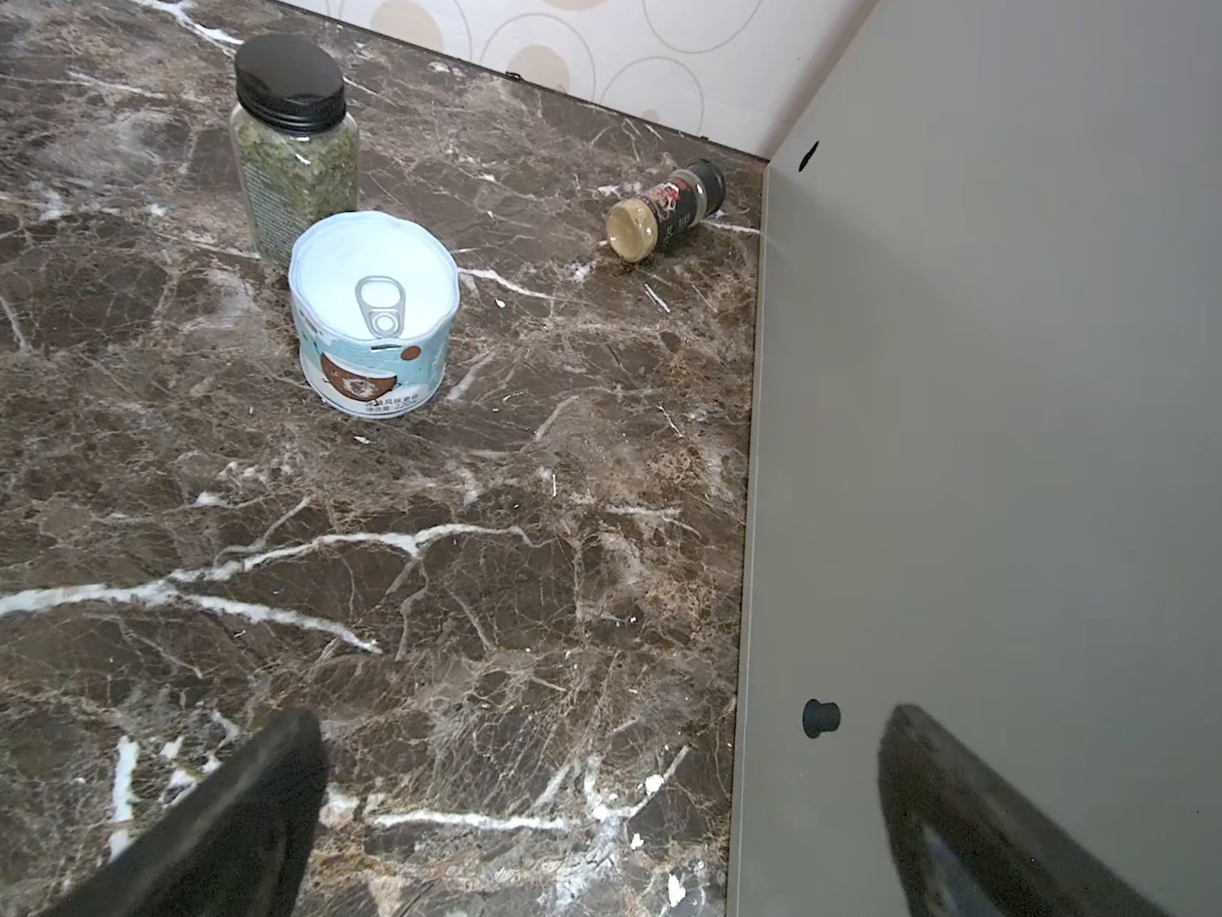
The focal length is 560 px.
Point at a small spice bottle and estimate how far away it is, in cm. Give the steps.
Position in the image: (292, 126)
Endpoints: (237, 161), (358, 134)
Size in the image = √((358 − 237)² + (161 − 134)²) = 124 px
Actual size ≈ 5.4 cm
Depth = focal length × actual size / size in the image = 560 × 5.4 / 124 = 24.4 cm
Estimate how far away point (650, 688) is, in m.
0.284
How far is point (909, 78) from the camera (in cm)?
33.9
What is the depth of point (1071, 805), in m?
0.144
